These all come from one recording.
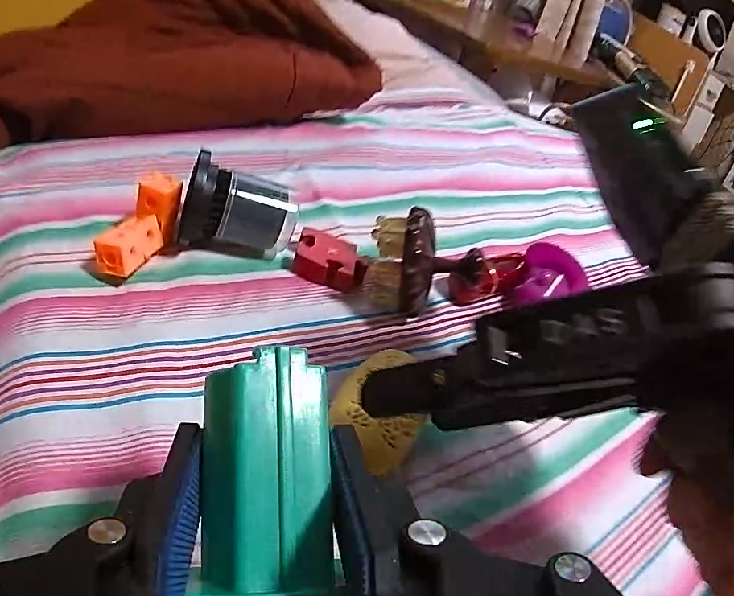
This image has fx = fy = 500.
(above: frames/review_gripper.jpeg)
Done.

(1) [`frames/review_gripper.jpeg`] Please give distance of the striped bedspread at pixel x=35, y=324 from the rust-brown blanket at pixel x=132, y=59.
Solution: They're about 252 millimeters apart.
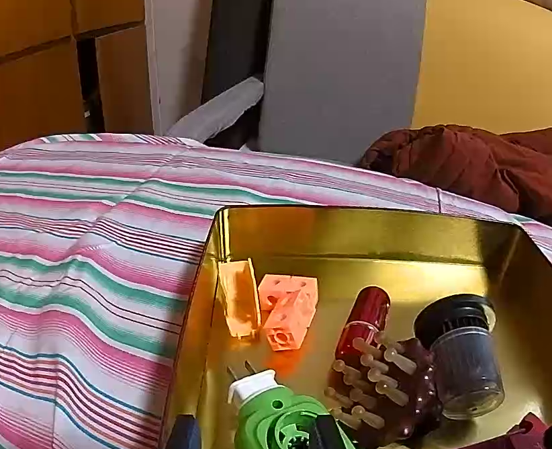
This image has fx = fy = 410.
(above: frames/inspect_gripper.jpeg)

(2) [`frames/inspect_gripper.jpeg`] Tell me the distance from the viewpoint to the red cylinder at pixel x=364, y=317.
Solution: Looks like 255 millimeters.
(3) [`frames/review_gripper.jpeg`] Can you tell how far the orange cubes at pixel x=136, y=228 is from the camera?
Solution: I'd estimate 247 millimeters.
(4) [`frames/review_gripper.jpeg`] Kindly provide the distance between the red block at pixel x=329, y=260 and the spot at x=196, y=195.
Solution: ~87 millimeters
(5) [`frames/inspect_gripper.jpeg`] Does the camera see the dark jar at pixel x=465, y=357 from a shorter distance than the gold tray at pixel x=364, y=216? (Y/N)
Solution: Y
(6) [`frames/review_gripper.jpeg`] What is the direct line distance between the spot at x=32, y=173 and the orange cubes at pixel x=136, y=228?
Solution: Roughly 131 millimeters in a straight line.
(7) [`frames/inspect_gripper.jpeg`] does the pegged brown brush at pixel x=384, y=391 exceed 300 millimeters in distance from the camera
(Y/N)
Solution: N
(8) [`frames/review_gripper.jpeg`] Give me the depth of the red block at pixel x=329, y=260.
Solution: Looks like 294 millimeters.
